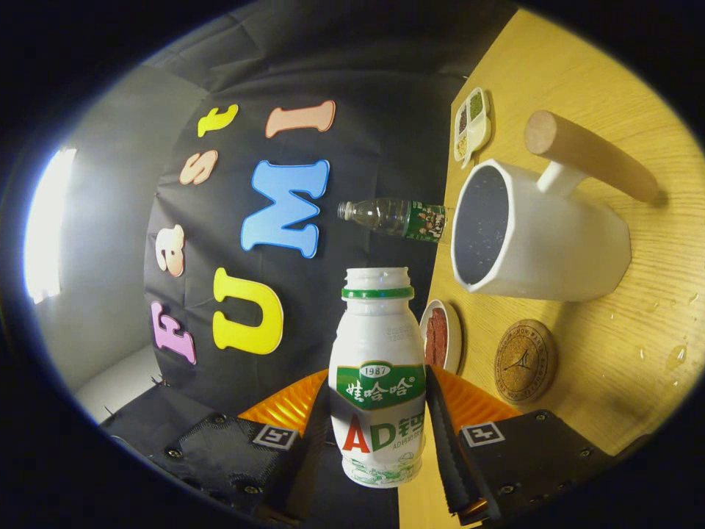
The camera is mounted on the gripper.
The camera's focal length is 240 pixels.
Locate a round cork coaster with one point. Answer: (524,361)
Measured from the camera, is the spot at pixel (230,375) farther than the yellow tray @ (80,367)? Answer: No yellow tray in view.
Give a pixel on the cup, and its distance along the optical axis in meters. Answer: (553,242), 0.076 metres
At which pixel can you see a small white dish, and how far away, in meters? Answer: (440,338), 0.327 metres
What's the distance to the divided tray @ (471,123) from the camera position? (in meters) Answer: 0.350 metres.
